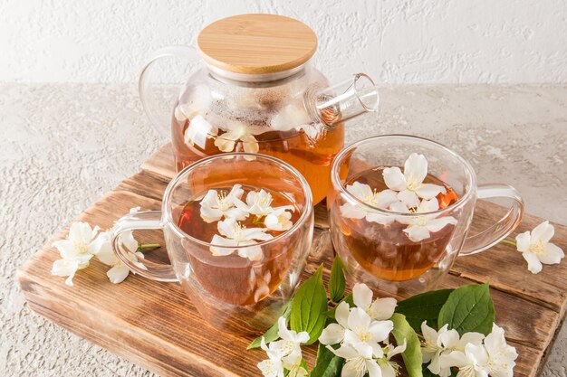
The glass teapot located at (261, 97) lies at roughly 79.7 centimeters from the camera.
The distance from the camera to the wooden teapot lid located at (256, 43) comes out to 80.0 centimeters.
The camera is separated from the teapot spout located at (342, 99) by 80.7 centimeters.
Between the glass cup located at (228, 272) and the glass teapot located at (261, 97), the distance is 14.1 centimeters.
